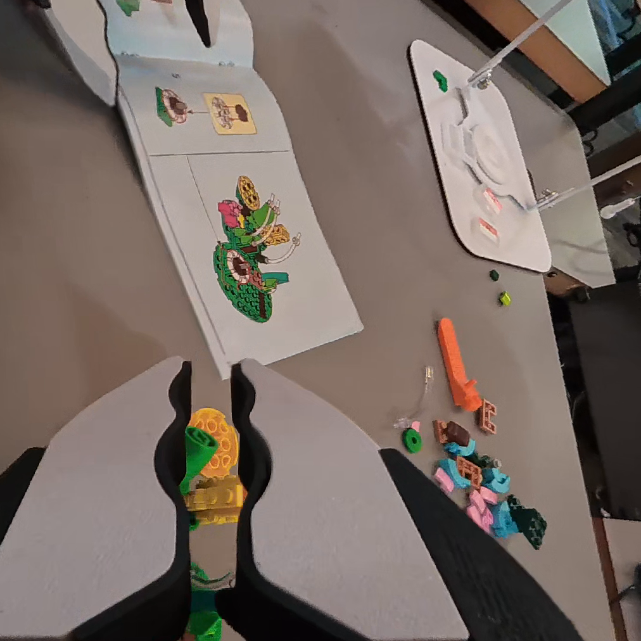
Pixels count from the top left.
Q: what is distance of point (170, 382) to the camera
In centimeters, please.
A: 10.9
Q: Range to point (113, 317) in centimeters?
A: 23.7
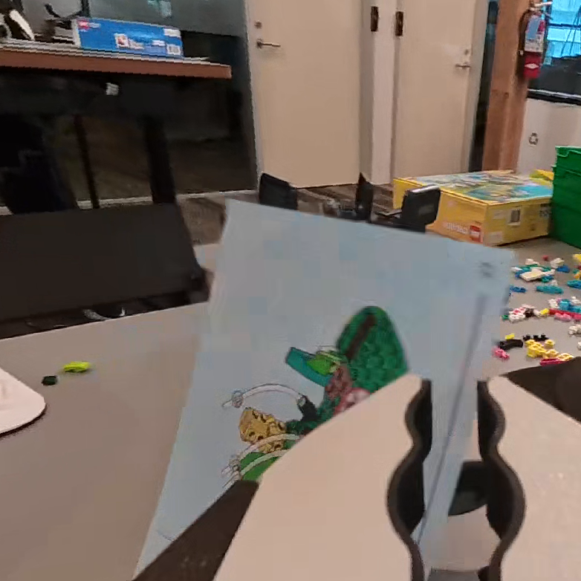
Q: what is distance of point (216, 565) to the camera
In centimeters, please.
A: 7.9
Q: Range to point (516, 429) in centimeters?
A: 9.7
